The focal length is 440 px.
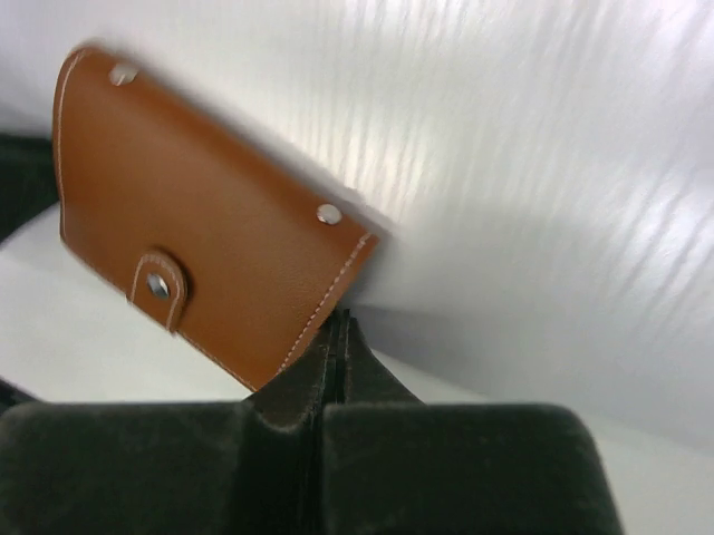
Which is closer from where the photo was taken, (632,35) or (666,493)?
(632,35)

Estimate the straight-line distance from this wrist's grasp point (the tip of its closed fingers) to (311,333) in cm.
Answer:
1.9

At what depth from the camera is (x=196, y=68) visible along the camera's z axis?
0.13 metres

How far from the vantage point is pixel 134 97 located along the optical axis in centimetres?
12.6

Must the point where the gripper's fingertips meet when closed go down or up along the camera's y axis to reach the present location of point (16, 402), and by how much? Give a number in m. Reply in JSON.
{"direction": "down", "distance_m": 0.069}

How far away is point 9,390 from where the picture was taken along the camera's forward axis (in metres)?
0.28

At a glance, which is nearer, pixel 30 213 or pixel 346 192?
pixel 346 192

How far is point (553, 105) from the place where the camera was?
0.10 meters

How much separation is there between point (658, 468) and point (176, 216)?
16.4 cm

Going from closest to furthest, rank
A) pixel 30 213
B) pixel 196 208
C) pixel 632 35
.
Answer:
1. pixel 632 35
2. pixel 196 208
3. pixel 30 213

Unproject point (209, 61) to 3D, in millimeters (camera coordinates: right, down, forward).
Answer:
(-44, -61, 126)

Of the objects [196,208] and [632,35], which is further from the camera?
[196,208]

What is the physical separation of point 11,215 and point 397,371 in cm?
14.2

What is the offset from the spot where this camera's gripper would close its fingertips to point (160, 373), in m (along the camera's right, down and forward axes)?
(-0.089, 0.030, 0.058)

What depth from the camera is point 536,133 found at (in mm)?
103

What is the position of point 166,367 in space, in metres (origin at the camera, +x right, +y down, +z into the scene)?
(-0.090, 0.045, 0.202)

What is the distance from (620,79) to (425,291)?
0.07 metres

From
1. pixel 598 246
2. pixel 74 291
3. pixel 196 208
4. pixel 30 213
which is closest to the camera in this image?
pixel 598 246

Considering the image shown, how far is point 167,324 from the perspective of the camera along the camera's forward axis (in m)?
0.15

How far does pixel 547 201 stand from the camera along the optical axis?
4.28 inches

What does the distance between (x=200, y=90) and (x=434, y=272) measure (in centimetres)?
8.9

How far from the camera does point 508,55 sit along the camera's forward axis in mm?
98

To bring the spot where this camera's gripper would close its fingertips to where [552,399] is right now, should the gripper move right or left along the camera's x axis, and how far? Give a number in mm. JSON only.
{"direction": "right", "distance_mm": 65}

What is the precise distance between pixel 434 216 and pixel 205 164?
2.60 inches

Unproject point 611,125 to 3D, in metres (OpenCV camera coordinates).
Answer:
(0.056, -0.032, 0.097)

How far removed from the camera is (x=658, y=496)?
13.4 cm

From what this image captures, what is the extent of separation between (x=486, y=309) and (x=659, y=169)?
55 mm
